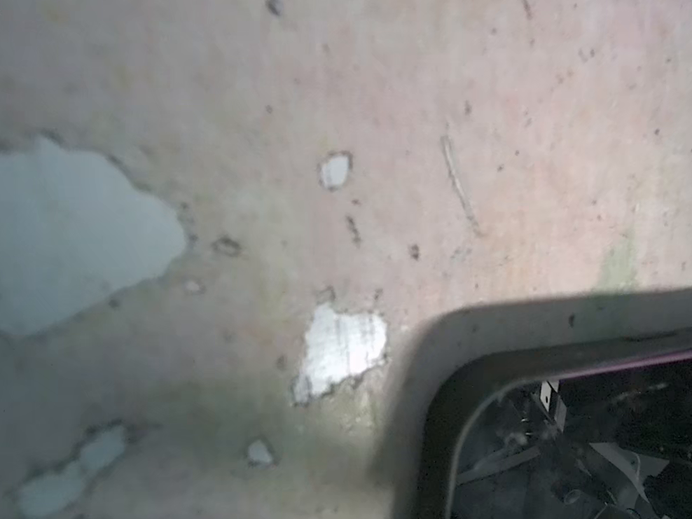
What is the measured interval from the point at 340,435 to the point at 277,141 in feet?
0.14

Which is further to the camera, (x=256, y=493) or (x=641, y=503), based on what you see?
(x=641, y=503)

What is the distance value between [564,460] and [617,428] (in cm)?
1.6

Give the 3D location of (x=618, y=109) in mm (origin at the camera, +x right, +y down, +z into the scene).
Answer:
(53, -27, 86)

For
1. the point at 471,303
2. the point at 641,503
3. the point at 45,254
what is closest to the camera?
the point at 45,254

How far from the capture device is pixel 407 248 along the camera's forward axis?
0.07 meters

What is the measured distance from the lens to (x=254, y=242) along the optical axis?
0.216 feet

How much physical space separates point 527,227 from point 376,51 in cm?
3.8

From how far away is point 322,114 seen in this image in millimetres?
66

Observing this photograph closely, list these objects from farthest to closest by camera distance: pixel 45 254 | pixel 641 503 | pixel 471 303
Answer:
pixel 641 503 → pixel 471 303 → pixel 45 254

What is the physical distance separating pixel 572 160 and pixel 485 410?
4.6 cm

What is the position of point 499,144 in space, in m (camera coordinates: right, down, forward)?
(0.026, -0.018, 0.077)

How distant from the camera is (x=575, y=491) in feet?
0.30

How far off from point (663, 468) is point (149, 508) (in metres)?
0.11

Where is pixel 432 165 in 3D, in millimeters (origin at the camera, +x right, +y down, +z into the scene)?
(14, -13, 74)

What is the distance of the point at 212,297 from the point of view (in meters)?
0.07

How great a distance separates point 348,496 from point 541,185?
0.06m

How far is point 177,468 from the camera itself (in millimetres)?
67

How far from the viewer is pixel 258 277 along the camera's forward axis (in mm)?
67

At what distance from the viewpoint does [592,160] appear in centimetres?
8.6

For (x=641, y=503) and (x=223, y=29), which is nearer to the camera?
(x=223, y=29)

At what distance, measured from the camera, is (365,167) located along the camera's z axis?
7.0 cm

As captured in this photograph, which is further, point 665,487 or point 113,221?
point 665,487
